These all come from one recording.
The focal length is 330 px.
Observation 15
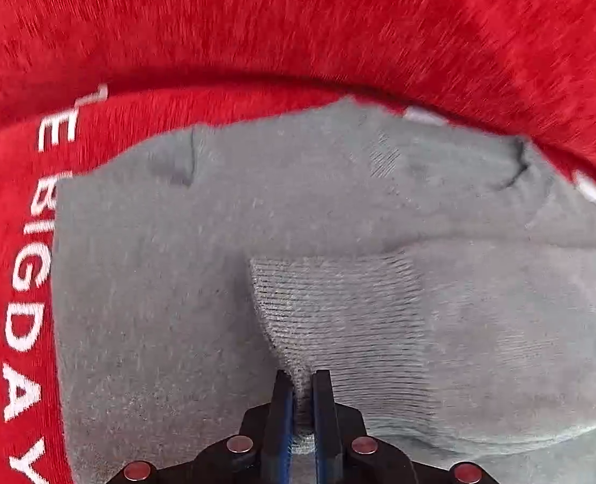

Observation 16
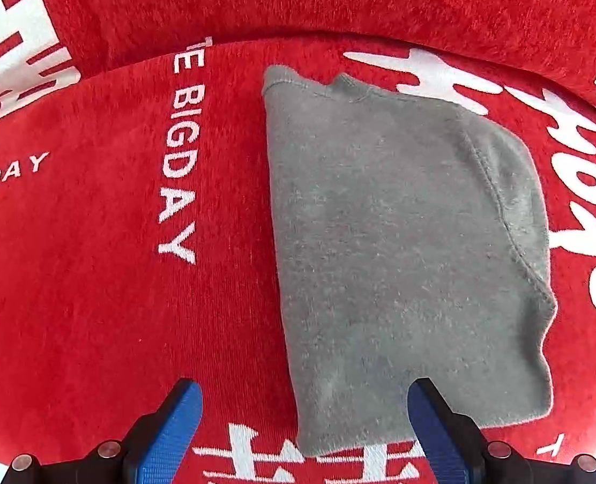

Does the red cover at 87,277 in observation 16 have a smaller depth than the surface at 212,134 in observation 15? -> nope
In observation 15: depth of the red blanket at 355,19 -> 154 mm
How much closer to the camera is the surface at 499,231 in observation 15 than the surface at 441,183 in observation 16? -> 37 mm
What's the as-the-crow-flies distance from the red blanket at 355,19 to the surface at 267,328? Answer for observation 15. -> 167 mm
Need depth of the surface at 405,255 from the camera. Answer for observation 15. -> 148 mm
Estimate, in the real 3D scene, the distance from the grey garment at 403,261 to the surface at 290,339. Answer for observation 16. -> 89 mm
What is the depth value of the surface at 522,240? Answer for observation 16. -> 219 mm
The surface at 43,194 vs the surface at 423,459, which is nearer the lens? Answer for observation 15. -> the surface at 423,459
